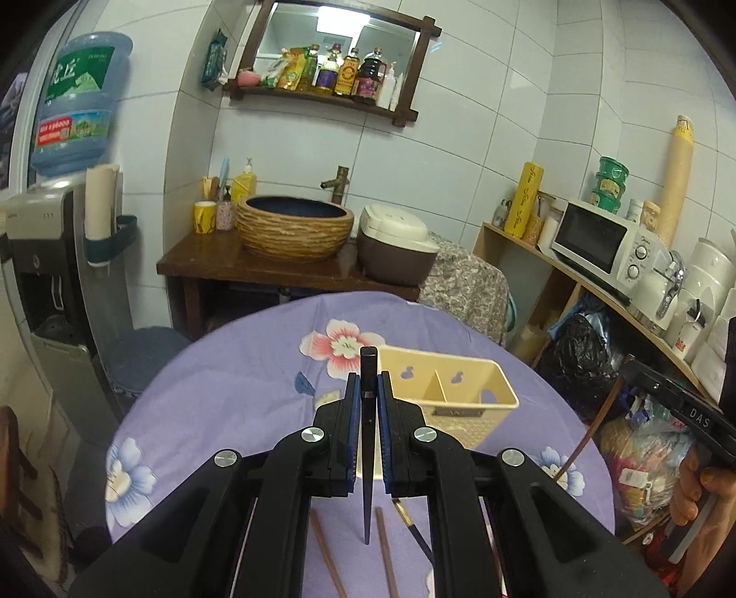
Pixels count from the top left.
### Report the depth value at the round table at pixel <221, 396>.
13.3 in

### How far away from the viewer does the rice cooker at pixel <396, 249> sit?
29.1 in

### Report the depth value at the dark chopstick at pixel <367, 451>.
4.9 in

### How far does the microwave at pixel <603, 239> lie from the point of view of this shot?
29.1 in

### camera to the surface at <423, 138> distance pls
40.8 in

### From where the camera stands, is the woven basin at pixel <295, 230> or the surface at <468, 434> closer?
the surface at <468, 434>

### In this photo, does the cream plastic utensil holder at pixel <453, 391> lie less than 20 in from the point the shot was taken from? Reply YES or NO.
YES

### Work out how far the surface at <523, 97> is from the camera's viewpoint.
38.0 in

